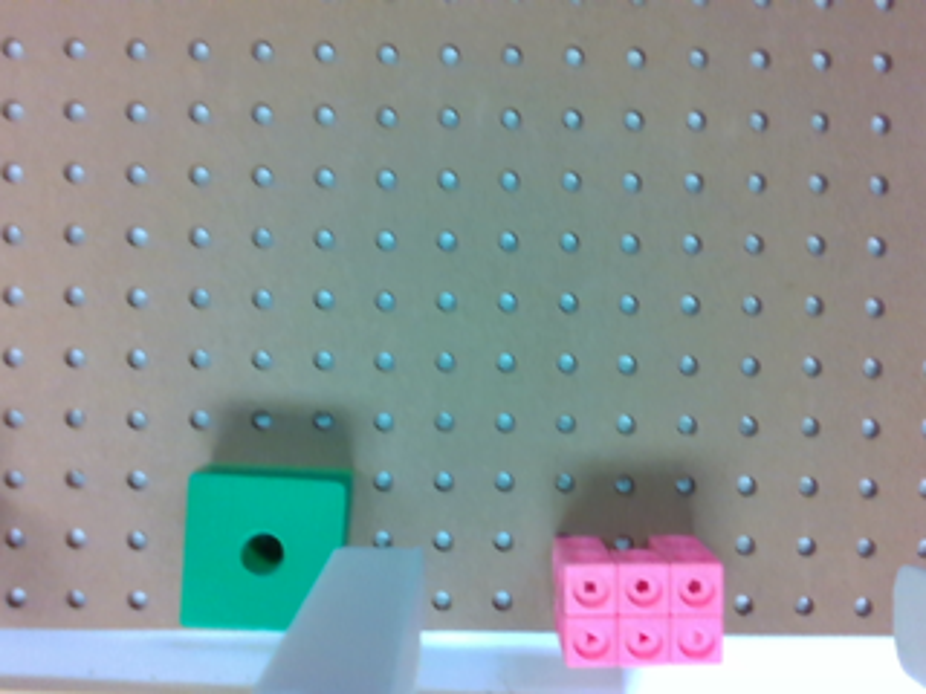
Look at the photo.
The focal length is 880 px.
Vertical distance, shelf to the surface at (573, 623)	4.0 centimeters
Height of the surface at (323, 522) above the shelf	3.0 centimeters
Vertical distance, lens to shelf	36.7 centimeters
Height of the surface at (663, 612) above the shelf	4.0 centimeters
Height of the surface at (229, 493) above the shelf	3.0 centimeters
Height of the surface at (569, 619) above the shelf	4.0 centimeters
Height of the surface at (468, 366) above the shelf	0.0 centimeters
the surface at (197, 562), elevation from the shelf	2.9 centimeters
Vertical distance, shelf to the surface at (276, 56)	0.0 centimeters
